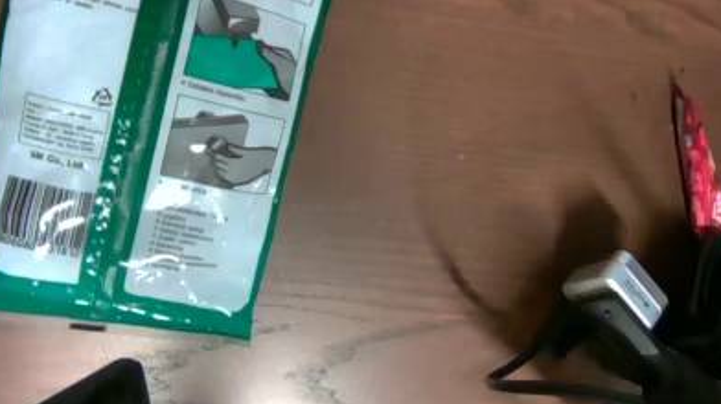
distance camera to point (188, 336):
32.1 cm
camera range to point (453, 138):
33.1 cm
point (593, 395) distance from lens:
38.9 cm
